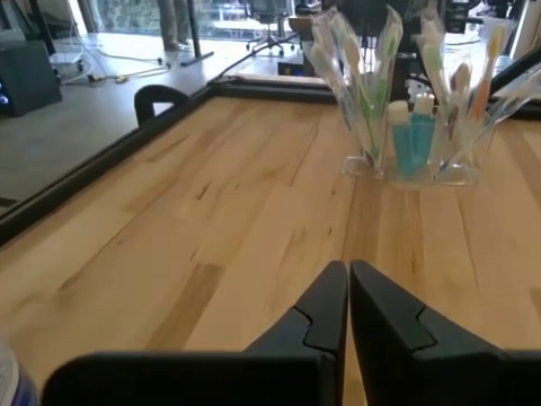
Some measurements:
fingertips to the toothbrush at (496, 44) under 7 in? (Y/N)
N
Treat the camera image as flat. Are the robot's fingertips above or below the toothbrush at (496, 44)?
below
